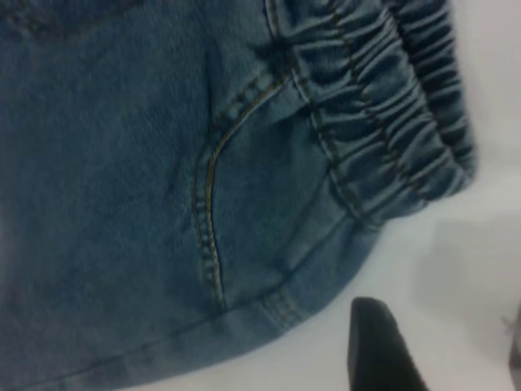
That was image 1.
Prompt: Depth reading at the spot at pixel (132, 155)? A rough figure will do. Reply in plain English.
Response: Around 0.24 m.

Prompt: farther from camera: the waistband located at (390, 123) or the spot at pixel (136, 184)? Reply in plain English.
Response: The spot at pixel (136, 184) is the more distant one.

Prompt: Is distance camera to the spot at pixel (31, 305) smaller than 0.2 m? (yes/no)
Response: no

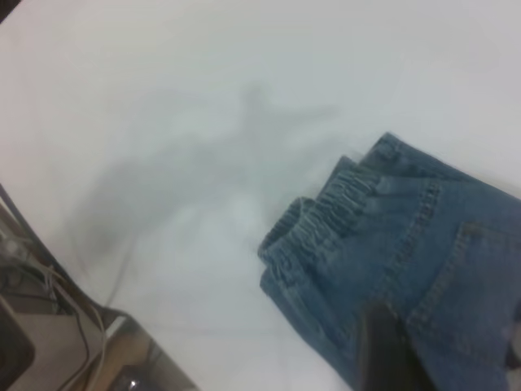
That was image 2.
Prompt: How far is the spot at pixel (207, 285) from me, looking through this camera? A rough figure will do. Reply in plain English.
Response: I'd estimate 0.57 m.

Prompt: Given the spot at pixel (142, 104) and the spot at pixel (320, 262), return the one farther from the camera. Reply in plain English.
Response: The spot at pixel (142, 104) is the more distant one.

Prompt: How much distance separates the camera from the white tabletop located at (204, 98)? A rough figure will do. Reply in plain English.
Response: Looks like 0.62 m.

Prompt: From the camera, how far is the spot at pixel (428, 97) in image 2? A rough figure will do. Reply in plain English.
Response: 0.55 m, roughly.

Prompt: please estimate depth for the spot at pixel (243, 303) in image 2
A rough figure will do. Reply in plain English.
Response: Looks like 0.55 m.

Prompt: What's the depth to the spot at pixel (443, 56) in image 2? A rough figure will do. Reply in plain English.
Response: The camera is 0.55 m from the spot at pixel (443, 56) in image 2.

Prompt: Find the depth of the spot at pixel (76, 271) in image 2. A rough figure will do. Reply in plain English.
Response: Its depth is about 0.61 m.

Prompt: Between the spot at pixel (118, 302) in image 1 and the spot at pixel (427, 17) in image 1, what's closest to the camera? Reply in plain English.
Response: The spot at pixel (427, 17) in image 1 is in front.

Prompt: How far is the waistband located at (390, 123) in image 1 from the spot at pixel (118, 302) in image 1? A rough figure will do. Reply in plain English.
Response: roughly 0.17 m

